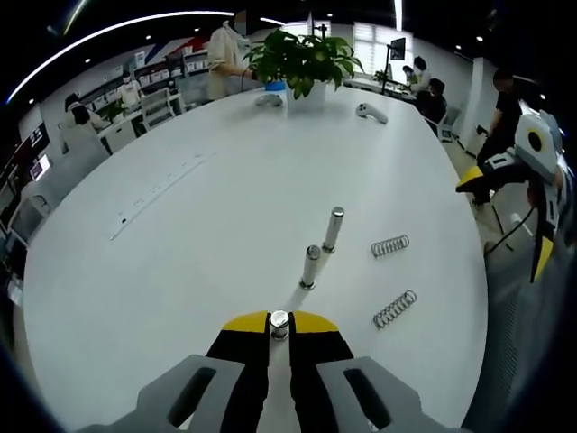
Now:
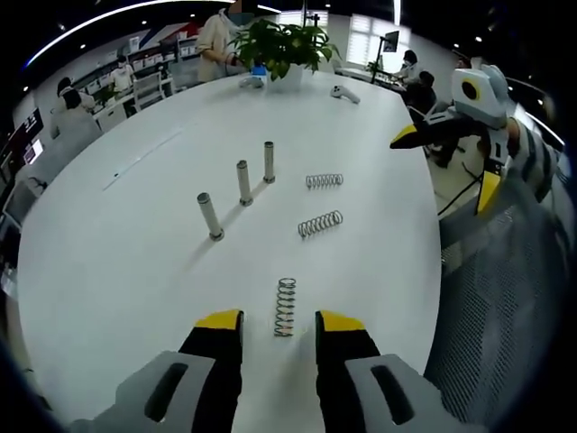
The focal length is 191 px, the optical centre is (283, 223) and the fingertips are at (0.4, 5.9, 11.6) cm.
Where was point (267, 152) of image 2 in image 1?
[334, 221]
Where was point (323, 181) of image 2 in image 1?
[390, 248]
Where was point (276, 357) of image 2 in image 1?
out of view
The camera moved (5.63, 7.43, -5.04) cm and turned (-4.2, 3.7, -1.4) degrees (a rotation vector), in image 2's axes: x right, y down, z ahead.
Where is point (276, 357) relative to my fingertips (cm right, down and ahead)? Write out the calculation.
Match in image 1: out of view, so can't triangulate
Depth ≈ 13.0 cm
Right of the camera ≈ -0.6 cm
Down from the camera ≈ 11.1 cm
Offset = (right, down, depth) − fingertips = (-0.6, 11.1, 13.0) − (0.4, 5.9, 11.6) = (-1.0, 5.2, 1.4) cm
If I closed now, would that point be between the fingertips? no
